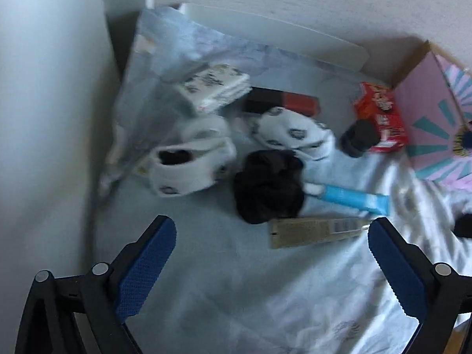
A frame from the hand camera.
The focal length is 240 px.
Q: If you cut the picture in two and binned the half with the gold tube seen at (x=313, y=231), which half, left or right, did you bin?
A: right
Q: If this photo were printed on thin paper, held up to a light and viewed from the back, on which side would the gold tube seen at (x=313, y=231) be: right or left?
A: left
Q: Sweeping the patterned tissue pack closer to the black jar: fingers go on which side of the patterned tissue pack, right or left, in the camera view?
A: left
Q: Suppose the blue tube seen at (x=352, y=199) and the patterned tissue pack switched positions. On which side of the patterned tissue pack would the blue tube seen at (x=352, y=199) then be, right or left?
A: left
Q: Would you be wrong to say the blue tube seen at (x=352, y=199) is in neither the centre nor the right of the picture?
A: yes
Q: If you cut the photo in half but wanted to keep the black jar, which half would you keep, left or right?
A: right
